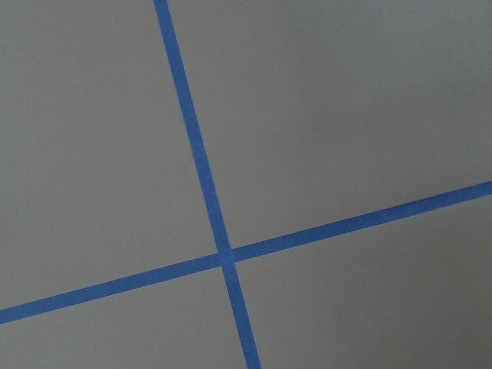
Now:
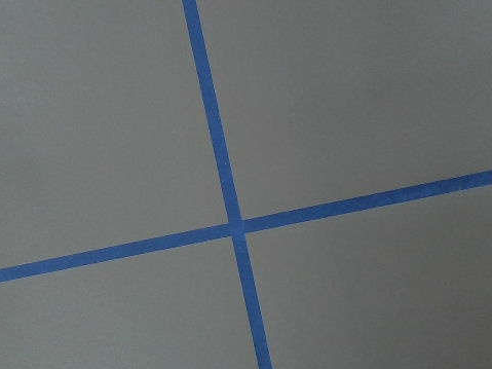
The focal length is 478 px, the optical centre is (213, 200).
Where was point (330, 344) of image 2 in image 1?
out of view
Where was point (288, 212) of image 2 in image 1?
[276, 238]
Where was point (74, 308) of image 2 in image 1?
[57, 354]
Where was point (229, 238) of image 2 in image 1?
[219, 269]
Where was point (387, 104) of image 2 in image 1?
[364, 129]
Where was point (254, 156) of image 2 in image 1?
[239, 184]
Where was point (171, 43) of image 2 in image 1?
[152, 78]
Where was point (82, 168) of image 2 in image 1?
[64, 204]
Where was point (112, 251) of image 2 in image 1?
[97, 289]
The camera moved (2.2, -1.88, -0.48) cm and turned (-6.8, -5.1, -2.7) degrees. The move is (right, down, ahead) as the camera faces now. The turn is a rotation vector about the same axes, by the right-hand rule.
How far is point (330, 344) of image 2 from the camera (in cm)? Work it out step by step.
Same point in image 1: out of view, so can't triangulate
Depth by eye ≈ 34.7 cm
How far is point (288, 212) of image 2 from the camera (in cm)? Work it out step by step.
Same point in image 1: (276, 238)
Lens distortion: small
Without the rotation = (276, 238) rotated by (6.8, 5.1, 2.7) degrees = (319, 185)
Disparity in x = 319 - 288 = 31 px
Pixels from centre = 319 - 213 = 106 px
Depth = (focal length × move right - pixels from centre × move ahead) / disparity = (478 × 2.2 - 106 × (-0.48)) / 31 = (1051.6 - (-50.88)) / 31 = 1102.48 / 31 = 35.6 cm
